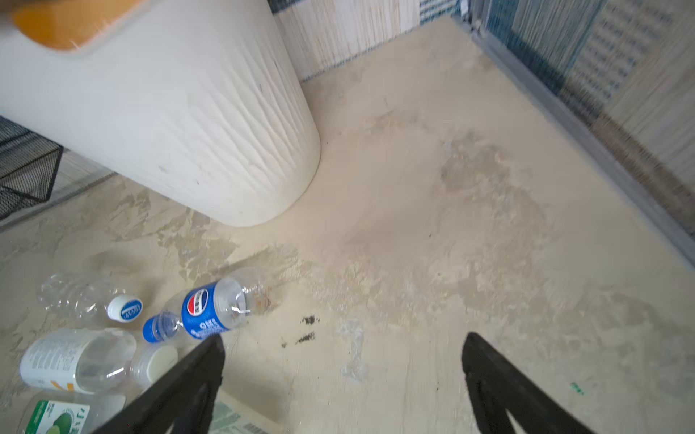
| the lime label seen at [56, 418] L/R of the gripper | Left. |
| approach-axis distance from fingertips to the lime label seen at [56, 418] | 0.089 metres. |
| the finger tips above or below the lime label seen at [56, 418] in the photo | Above. |
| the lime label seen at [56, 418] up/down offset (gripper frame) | Down 0.234 metres. |
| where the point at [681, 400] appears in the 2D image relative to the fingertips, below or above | Below. |
